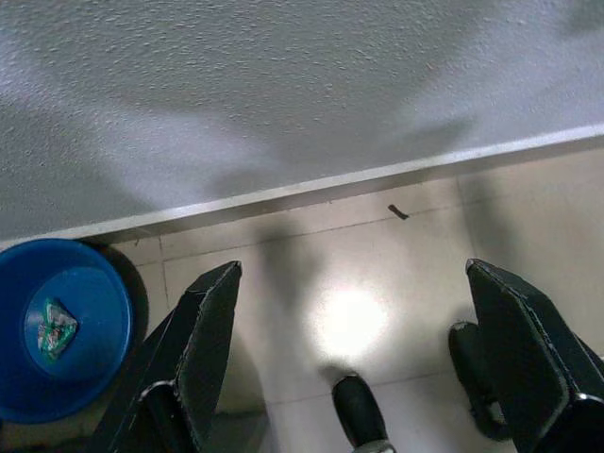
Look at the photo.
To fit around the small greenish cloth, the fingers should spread 6.2 cm.
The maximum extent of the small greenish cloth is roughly 9.5 cm.
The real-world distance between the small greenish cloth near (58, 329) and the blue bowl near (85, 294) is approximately 7.7 cm.
